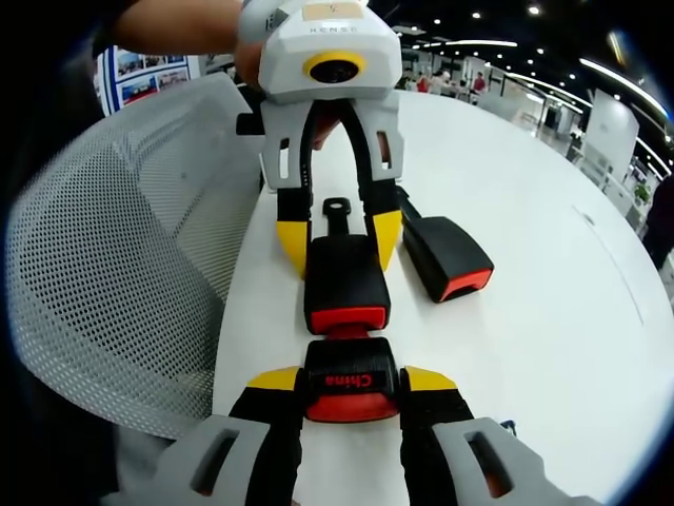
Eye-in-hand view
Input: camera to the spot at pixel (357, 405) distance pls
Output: 9.5 centimeters
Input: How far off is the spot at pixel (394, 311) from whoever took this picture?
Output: 16.1 centimeters
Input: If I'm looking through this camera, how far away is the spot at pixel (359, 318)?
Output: 13.5 centimeters
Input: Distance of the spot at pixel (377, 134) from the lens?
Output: 14.3 centimeters
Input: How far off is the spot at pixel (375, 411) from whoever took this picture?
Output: 9.4 centimeters
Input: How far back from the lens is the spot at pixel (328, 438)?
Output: 10.3 centimeters
